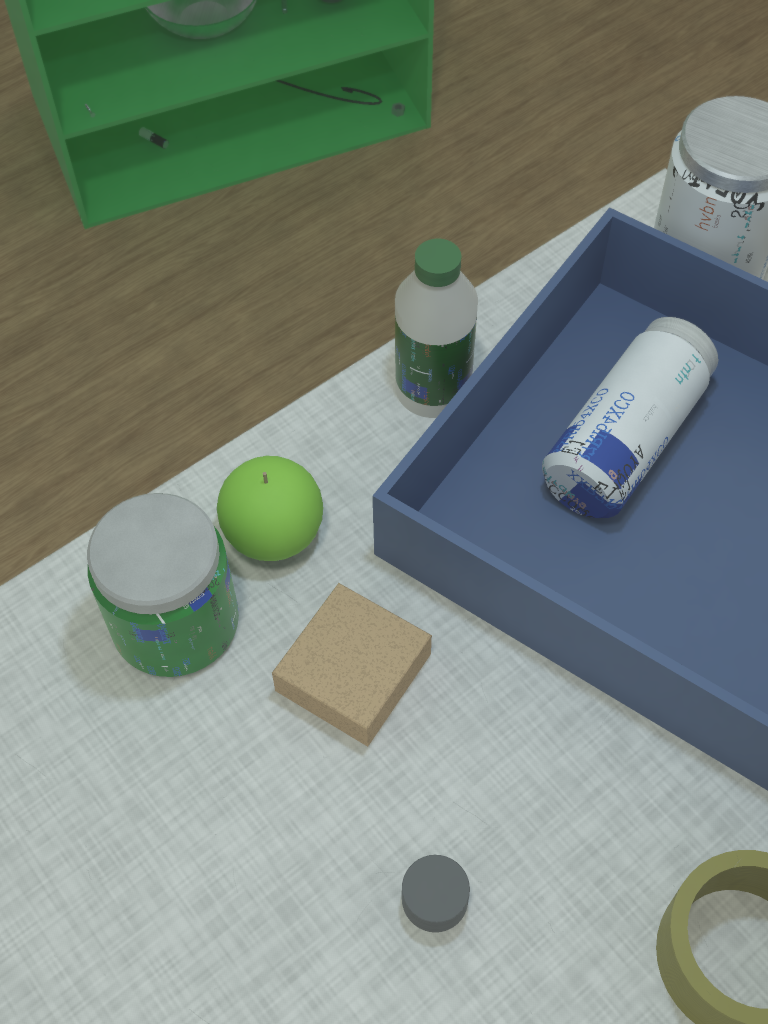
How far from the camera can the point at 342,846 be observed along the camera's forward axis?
79.6 centimetres

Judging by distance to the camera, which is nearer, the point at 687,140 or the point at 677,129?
the point at 687,140

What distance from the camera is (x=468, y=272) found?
194.2 centimetres

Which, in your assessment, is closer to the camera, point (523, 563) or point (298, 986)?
point (298, 986)

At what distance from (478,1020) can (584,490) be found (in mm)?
338

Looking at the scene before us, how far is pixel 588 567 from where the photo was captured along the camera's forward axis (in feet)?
2.921

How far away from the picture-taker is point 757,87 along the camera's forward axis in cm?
214.1

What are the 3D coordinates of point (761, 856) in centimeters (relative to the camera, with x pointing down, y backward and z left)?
(19.2, -74.2, -21.1)

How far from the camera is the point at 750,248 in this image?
946mm

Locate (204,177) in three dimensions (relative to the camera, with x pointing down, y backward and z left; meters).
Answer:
(-0.513, -2.037, 0.275)

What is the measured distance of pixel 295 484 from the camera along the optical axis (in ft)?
2.816

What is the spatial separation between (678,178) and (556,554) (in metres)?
0.277

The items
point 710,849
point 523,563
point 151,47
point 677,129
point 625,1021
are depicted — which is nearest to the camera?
point 625,1021

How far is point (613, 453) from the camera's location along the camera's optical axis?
86.7 centimetres

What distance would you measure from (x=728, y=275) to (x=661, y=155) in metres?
1.208

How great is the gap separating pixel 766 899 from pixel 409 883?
0.688ft

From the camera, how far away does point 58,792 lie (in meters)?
0.815
